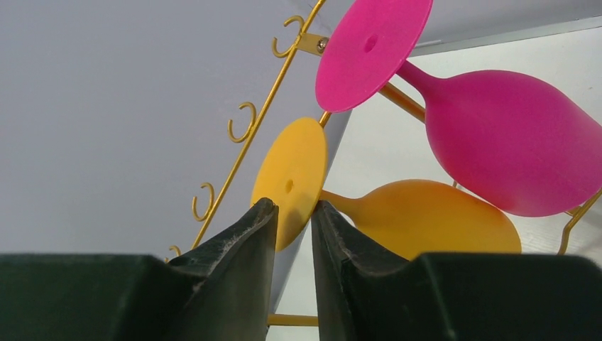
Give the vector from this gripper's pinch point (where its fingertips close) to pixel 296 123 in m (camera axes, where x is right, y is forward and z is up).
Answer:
(0.001, 0.028, 0.045)

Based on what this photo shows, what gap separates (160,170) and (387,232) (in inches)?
19.92

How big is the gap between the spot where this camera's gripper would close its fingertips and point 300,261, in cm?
55.9

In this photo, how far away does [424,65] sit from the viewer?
1.860 feet

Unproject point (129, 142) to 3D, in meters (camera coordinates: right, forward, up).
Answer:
(-0.300, 0.540, 0.047)

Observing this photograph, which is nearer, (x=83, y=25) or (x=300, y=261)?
(x=83, y=25)

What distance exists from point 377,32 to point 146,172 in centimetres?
54.0

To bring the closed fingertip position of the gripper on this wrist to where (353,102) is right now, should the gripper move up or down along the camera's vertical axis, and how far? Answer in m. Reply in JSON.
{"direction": "up", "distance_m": 0.047}

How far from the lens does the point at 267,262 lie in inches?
4.30

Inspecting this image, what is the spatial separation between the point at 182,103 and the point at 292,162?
0.47 m

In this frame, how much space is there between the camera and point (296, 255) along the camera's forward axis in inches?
28.33

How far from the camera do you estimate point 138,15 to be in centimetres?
50.7

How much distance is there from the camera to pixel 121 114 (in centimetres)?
52.5

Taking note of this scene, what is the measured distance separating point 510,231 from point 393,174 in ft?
1.14

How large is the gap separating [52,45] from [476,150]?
23.11 inches

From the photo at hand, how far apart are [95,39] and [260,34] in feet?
0.94

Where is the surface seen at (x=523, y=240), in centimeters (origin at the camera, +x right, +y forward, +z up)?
(26.2, 35.3, -8.3)

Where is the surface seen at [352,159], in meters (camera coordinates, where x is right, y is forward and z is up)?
(0.113, 0.643, 0.020)

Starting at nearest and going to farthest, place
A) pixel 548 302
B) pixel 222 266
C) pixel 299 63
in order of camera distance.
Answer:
pixel 548 302 → pixel 222 266 → pixel 299 63

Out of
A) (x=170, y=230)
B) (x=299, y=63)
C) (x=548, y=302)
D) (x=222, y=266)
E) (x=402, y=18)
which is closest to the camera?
(x=548, y=302)

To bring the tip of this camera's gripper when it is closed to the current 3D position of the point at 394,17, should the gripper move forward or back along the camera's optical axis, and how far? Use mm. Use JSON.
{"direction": "back", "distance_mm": 30}

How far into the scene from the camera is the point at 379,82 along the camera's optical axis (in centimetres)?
11.8

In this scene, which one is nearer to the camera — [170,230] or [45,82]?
[45,82]

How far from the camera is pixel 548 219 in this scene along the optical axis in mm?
341

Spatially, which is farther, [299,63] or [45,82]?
[299,63]

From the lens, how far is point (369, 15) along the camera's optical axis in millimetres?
137

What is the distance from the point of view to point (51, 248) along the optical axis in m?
0.51
